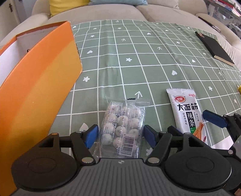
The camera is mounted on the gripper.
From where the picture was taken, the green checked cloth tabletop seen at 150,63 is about 24.3 centimeters away.
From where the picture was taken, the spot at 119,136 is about 13.4 centimeters away.
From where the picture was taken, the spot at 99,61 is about 24.6 centimeters away.
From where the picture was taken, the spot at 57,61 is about 14.3 centimeters away.
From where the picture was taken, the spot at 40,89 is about 12.4 centimeters away.
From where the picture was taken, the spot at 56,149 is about 6.4 centimeters away.
